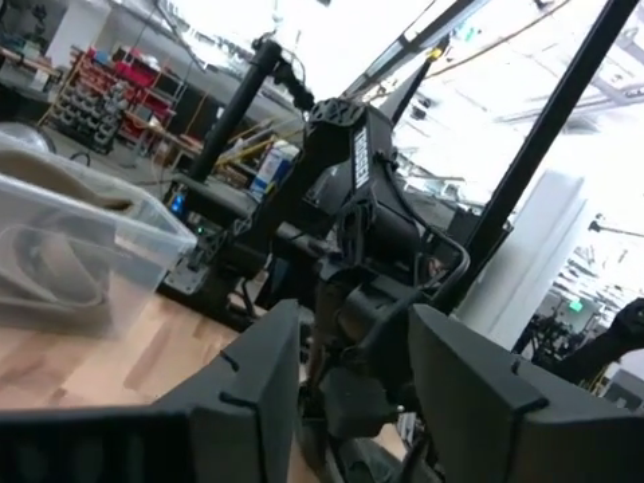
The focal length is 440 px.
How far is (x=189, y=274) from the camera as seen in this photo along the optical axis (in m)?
0.690

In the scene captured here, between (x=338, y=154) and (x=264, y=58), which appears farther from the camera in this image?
(x=264, y=58)

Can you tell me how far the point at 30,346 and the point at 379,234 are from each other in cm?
30.7

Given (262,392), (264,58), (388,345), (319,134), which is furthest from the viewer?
(264,58)

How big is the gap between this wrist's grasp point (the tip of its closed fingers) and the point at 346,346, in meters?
0.277

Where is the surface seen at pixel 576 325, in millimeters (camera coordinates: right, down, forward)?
(2571, 849, 4359)

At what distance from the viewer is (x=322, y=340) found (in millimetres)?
400

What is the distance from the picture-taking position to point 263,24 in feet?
15.070

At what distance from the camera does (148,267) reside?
0.429m

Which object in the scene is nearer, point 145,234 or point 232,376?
point 232,376

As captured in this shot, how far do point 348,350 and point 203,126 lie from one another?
14.626ft

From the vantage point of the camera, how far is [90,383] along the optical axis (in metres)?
0.354

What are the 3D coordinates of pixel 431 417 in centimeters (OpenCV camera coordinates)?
(2.3, 3.7, 9.0)

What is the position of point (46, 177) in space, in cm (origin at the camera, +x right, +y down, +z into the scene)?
(-28.9, -6.7, 45.2)

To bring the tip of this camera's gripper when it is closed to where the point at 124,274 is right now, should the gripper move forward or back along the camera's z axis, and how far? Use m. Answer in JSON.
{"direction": "forward", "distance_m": 0.308}

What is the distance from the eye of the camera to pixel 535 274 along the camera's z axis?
4.008 m

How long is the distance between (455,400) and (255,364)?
37mm

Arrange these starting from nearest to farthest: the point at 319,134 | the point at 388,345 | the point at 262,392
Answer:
the point at 262,392
the point at 388,345
the point at 319,134

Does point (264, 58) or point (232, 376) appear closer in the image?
point (232, 376)

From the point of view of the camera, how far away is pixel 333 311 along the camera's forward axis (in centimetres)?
38.6

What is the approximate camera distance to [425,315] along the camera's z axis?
0.313 ft

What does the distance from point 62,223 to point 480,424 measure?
394 millimetres

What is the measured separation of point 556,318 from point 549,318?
0.234 feet

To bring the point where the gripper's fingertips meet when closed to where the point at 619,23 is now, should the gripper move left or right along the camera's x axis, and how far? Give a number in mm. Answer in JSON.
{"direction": "right", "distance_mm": 475}

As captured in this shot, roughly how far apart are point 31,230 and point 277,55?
29.06 inches

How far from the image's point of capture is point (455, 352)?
78 millimetres

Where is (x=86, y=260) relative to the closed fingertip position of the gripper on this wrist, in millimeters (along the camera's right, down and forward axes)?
(-225, -2, 285)
